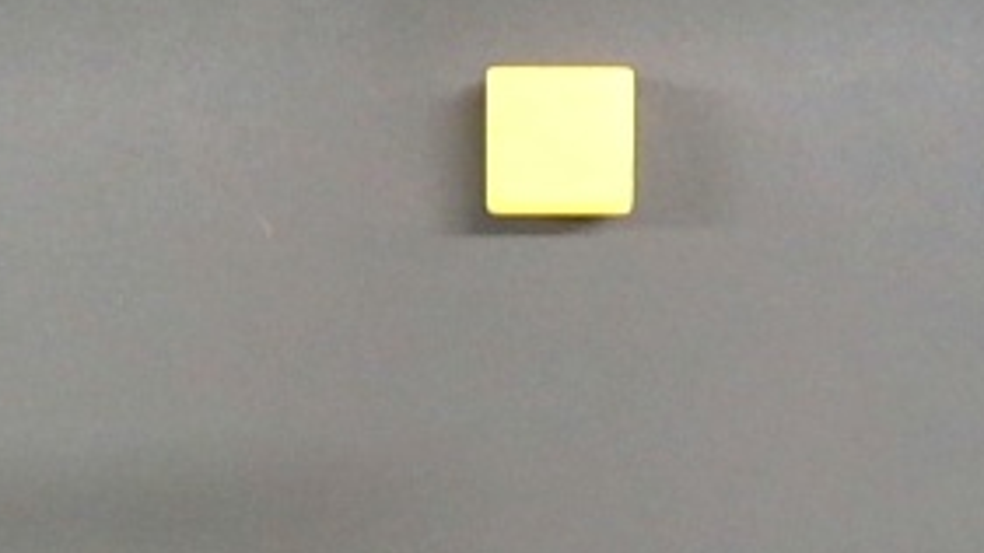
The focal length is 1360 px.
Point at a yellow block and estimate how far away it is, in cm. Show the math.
Position in the image: (562, 120)
Edge pixels: (560, 68), (560, 215)
Span in the image = 215 - 68 = 147 px
Physical span: about 4.9 cm
Depth = focal length * physical span / span in the image = 1360 * 4.9 / 147 = 45.3 cm
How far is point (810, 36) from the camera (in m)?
0.502
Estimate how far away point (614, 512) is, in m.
0.534
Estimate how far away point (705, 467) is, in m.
0.530
